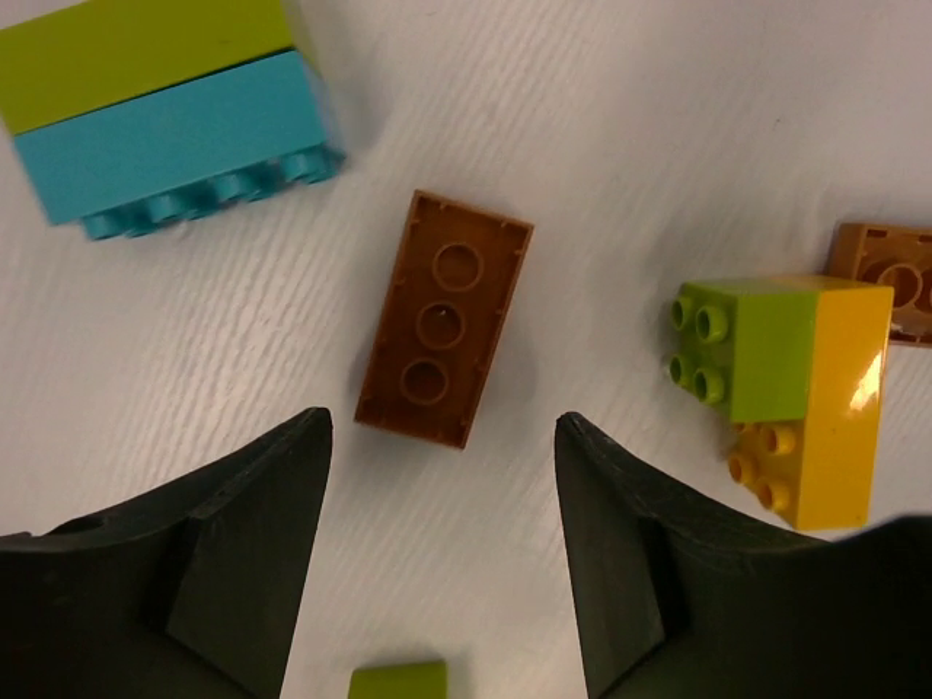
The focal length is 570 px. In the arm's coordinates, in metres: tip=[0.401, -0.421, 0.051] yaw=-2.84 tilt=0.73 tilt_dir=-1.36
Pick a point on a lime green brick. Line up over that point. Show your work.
Lime green brick: pixel (743, 360)
Going straight down, the gripper lands at: (438, 416)
Gap right in the picture ≈ 0.073 m
Gap up in the picture ≈ 0.019 m
Picture right, in the arm's axes = (cos(yaw), sin(yaw)) = (cos(-2.84), sin(-2.84)) = (-0.955, -0.297)
Picture up, in the arm's axes = (-sin(yaw), cos(yaw)) = (0.297, -0.955)
Move = gap right · picture right + gap up · picture up = 0.073 · (-0.955, -0.297) + 0.019 · (0.297, -0.955) = (-0.064, -0.040) m
Target = tip + move = (0.401, -0.421) + (-0.064, -0.040) = (0.337, -0.461) m
Length of the move = √((-0.064)² + (-0.040)²) = 0.075 m
Lined up to begin with (within 0.02 m)? 0.075 ≥ 0.02, so no
